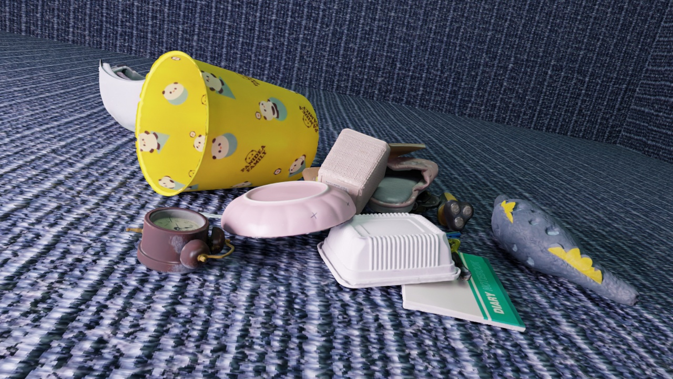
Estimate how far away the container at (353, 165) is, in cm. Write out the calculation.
Edge pixels: (388, 144), (354, 203)
Real size across the view ≈ 11.2 cm
Size in the image = √((388 − 354)² + (203 − 144)²) = 68 px
Focal length ≈ 480 px
Distance from the camera = focal length × real size ÷ size in the image = 480 × 11.2 ÷ 68 = 79.1 cm
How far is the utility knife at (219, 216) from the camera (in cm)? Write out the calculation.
Edge pixels: (199, 212), (314, 232)
Real size across the view ≈ 17.8 cm
Size in the image = √((314 − 199)² + (232 − 212)²) = 117 px
Distance from the camera = focal length × real size ÷ size in the image = 480 × 17.8 ÷ 117 = 73.0 cm
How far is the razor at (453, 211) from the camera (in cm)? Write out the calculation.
Edge pixels: (440, 197), (473, 214)
Real size across the view ≈ 7.3 cm
Size in the image = √((473 − 440)² + (214 − 197)²) = 37 px
Distance from the camera = focal length × real size ÷ size in the image = 480 × 7.3 ÷ 37 = 94.7 cm
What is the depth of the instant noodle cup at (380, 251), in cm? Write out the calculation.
Edge pixels: (319, 254), (448, 244)
Real size across the view ≈ 17.9 cm
Size in the image = √((448 − 319)² + (254 − 244)²) = 129 px
Distance from the camera = focal length × real size ÷ size in the image = 480 × 17.9 ÷ 129 = 66.6 cm
